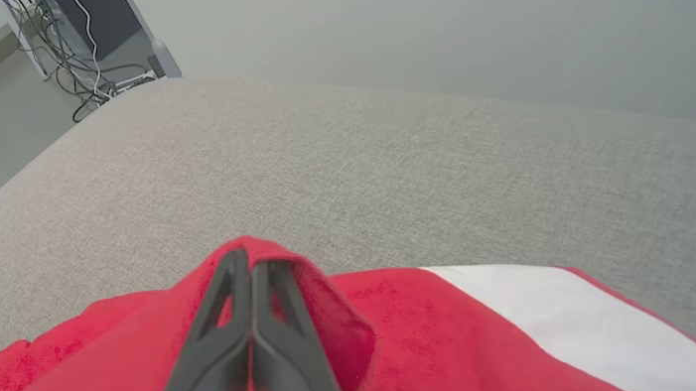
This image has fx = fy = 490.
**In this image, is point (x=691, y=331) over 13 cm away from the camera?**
Yes.

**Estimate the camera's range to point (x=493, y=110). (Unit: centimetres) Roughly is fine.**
34 cm, roughly.

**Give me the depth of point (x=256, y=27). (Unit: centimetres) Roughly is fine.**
Roughly 79 cm from the viewpoint.

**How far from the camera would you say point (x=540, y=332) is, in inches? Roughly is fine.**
About 7 in from the camera.

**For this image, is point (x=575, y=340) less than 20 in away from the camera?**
Yes.

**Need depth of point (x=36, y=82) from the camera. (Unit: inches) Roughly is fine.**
68 in.

